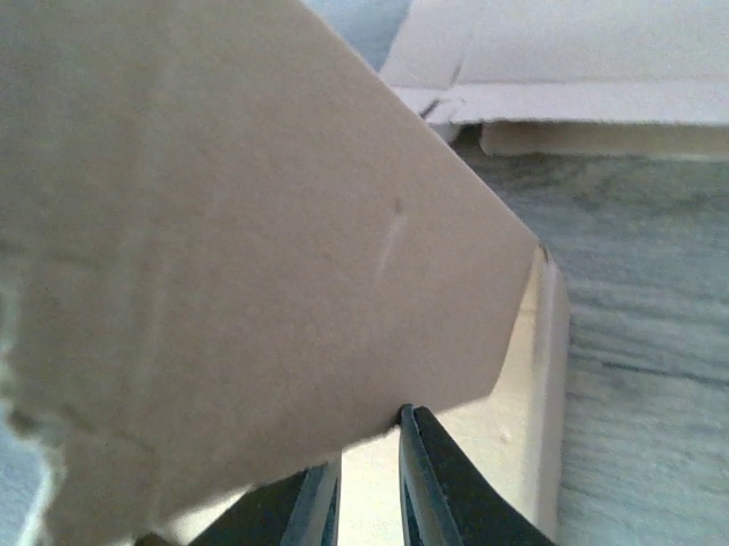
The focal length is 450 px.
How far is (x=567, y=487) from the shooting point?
18.2 cm

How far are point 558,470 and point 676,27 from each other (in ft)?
0.716

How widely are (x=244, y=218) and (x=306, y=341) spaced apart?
0.075 feet

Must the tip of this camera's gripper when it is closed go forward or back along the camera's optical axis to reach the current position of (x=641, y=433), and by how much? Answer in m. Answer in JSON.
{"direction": "forward", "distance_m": 0.081}

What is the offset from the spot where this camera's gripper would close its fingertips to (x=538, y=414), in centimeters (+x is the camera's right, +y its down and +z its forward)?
(6.6, 2.0, 7.4)

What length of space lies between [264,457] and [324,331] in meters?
0.021

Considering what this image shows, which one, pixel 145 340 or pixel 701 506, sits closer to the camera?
pixel 145 340

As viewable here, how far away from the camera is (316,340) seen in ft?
0.239

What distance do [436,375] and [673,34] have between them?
0.222m

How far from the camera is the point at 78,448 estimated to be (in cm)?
4.7

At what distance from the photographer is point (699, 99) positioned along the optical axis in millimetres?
187

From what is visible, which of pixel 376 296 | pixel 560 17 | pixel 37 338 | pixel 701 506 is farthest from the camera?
pixel 560 17

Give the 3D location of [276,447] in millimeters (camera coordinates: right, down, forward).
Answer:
(-13, 27, 69)

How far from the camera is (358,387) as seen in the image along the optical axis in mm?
84

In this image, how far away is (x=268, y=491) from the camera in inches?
2.37

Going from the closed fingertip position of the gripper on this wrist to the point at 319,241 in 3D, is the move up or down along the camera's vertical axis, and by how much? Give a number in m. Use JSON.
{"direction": "up", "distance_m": 0.039}

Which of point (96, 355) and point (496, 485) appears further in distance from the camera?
point (496, 485)

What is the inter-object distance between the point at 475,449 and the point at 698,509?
8.3cm

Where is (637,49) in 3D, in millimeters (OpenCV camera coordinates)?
(140, -114, 223)

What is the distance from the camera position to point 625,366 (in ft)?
0.612

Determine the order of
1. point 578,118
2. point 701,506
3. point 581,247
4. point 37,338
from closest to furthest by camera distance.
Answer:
point 37,338 → point 701,506 → point 578,118 → point 581,247

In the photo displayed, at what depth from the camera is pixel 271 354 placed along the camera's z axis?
0.066m

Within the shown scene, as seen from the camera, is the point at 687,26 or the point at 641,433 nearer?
the point at 641,433

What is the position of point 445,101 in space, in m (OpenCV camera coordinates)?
(0.049, -0.100, 0.257)

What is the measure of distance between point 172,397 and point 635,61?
262 millimetres

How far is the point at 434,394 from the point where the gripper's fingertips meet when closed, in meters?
0.025

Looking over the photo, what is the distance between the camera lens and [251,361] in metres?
0.063
